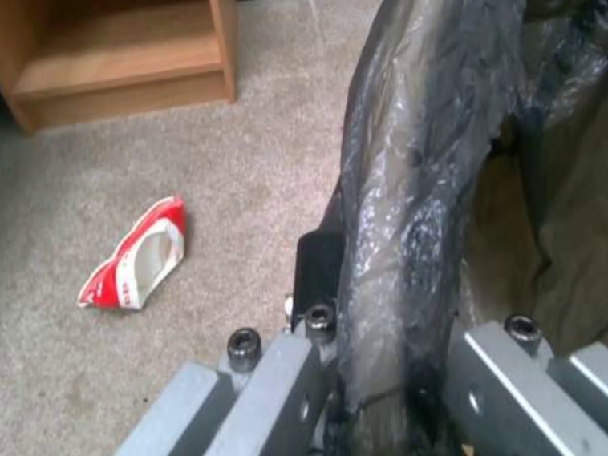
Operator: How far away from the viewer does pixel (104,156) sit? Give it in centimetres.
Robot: 72.4
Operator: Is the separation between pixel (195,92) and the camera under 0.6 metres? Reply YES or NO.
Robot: NO
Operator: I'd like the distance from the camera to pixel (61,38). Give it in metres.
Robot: 0.810
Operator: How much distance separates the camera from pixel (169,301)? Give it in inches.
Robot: 22.0
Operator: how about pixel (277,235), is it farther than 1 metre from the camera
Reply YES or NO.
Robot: NO
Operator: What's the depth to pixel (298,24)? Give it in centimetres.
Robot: 90.4
